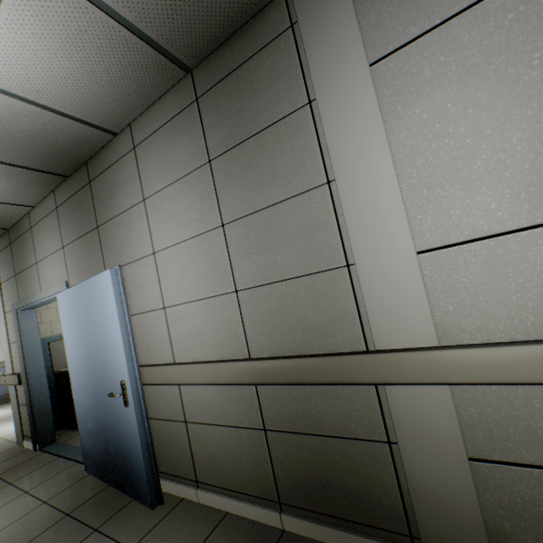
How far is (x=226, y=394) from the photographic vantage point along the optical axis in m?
2.04

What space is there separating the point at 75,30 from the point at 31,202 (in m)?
2.69

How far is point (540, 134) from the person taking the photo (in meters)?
1.10

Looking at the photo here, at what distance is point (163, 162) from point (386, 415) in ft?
7.87

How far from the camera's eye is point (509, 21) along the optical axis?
113 cm

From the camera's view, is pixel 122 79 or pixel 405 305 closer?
pixel 405 305

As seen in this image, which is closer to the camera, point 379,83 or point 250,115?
point 379,83

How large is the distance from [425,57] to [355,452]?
2.09 metres

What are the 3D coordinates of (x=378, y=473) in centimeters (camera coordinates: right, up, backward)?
(59, -111, -150)

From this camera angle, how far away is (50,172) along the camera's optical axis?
2914 mm

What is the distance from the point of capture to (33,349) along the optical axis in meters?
4.11

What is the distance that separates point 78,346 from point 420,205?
11.1ft

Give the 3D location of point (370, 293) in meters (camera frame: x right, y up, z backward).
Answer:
(0.53, -0.12, -1.44)

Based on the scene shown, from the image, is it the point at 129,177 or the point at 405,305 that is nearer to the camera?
the point at 405,305

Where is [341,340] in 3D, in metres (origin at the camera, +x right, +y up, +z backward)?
(0.40, -0.40, -1.56)

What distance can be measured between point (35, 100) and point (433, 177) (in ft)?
8.90

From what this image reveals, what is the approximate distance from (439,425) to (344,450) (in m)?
0.56

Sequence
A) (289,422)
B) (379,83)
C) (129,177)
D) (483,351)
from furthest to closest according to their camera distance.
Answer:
(129,177) > (289,422) > (379,83) > (483,351)

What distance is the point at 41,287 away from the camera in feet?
11.9

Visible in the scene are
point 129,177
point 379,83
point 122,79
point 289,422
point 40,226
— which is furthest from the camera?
point 40,226

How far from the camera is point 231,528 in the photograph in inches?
75.4

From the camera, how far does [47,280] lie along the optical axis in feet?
11.5

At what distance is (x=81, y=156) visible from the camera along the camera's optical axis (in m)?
2.73
